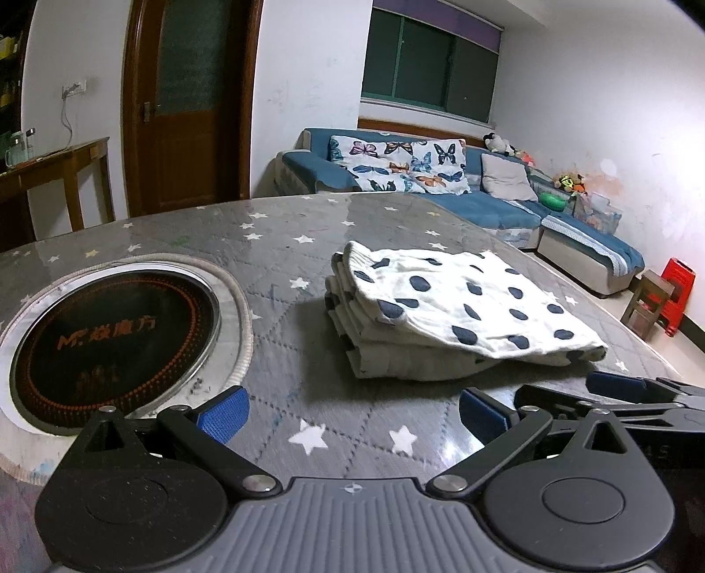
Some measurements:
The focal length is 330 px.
Prompt: From the camera, how far is the round black hotplate at (119, 335), in feet? Return JSON.
Response: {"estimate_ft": 0.8}

Prompt: Identify whichever of the spot at pixel (471, 124) and the blue sofa at (485, 203) lies farther from the camera. Return JSON.
Response: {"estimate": "spot at pixel (471, 124)"}

Prompt: Please tell me the depth of the wooden door as seen from the camera. [feet] Return JSON.
Response: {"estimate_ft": 5.6}

